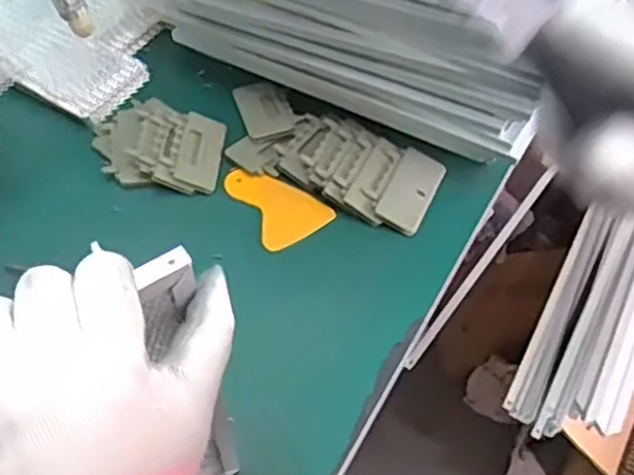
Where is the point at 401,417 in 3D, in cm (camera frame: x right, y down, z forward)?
(15.4, 33.1, 131.6)

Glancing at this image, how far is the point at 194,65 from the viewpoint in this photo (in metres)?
0.761

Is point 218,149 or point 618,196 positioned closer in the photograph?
point 618,196

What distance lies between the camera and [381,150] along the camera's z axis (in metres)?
0.666

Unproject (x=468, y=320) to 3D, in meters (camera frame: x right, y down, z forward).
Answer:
(0.256, 0.143, 1.237)

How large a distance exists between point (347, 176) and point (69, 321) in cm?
40.6

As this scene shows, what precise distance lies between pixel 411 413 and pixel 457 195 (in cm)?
75.7

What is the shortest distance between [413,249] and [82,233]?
11.52 inches

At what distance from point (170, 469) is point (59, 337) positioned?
0.072 m

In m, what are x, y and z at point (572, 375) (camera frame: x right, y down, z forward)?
(0.259, 0.141, 0.747)

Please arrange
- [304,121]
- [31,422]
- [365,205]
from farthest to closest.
1. [304,121]
2. [365,205]
3. [31,422]

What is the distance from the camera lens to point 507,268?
3.944ft

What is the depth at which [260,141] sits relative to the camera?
2.239 feet

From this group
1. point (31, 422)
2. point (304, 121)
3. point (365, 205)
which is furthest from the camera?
point (304, 121)

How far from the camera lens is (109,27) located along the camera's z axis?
74.8 centimetres

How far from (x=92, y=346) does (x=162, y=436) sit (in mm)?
47

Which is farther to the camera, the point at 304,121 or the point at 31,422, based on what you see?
the point at 304,121

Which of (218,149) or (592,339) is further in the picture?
(592,339)

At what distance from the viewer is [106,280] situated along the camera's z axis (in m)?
0.274

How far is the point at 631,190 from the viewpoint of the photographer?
0.261m

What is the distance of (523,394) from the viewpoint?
788 millimetres

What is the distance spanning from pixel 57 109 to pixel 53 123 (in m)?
0.014

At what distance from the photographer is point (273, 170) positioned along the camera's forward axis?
26.09 inches
